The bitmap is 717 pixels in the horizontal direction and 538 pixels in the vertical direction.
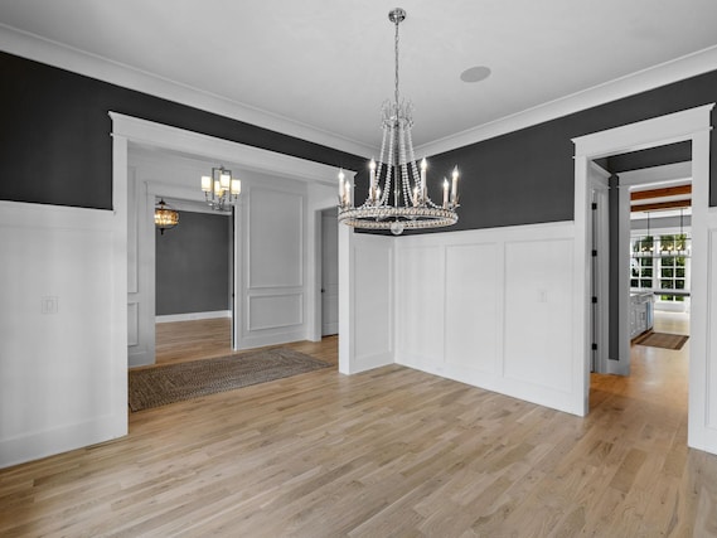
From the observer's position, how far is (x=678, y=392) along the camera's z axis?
13.1ft

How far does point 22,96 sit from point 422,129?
3581 millimetres

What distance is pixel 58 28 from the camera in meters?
2.53

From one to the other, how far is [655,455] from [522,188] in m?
2.60

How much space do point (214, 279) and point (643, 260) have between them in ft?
44.6

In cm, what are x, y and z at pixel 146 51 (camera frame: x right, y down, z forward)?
(-160, -165, 278)

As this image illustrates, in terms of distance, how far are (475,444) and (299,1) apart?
3345 millimetres

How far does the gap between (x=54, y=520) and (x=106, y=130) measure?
2693 millimetres

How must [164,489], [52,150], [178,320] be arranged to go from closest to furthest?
[164,489], [52,150], [178,320]

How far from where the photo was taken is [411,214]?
6.93 ft

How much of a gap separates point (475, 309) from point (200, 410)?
3.14m

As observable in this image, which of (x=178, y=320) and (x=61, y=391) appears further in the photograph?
(x=178, y=320)

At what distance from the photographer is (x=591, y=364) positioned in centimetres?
485

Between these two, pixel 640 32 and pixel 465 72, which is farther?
pixel 465 72

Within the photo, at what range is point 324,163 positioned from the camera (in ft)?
14.6

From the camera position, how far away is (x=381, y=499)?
7.23 ft

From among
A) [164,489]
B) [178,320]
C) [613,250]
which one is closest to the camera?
[164,489]

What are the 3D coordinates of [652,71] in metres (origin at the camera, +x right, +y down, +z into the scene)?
(2.39, -1.61, 2.93)

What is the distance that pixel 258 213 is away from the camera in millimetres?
6461

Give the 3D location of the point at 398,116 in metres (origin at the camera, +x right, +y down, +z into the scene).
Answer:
(0.26, -0.96, 2.29)

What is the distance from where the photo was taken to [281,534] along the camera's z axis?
75.3 inches

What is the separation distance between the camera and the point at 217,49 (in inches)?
108

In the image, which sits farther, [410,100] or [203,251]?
[203,251]
